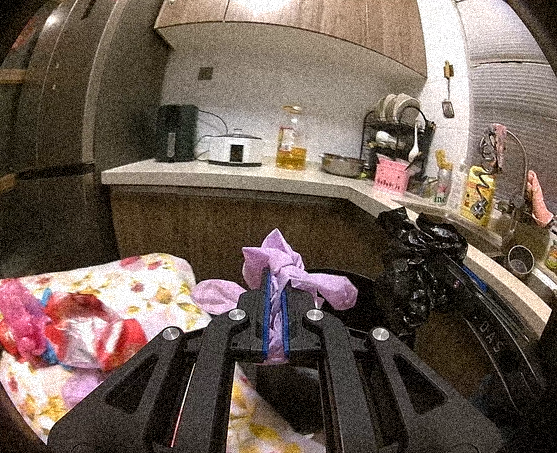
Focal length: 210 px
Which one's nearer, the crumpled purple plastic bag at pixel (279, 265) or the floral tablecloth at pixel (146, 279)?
crumpled purple plastic bag
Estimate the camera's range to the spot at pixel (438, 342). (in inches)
11.3
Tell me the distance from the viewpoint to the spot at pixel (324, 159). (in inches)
43.9
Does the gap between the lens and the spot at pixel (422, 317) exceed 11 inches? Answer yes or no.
no
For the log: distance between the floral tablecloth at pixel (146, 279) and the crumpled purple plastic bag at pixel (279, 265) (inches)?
14.7
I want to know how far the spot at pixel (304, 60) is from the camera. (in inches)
40.8
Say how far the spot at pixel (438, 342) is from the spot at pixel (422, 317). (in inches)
13.2
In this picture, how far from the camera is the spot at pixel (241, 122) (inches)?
44.8
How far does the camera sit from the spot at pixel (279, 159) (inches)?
41.7
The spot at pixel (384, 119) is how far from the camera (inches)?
39.0
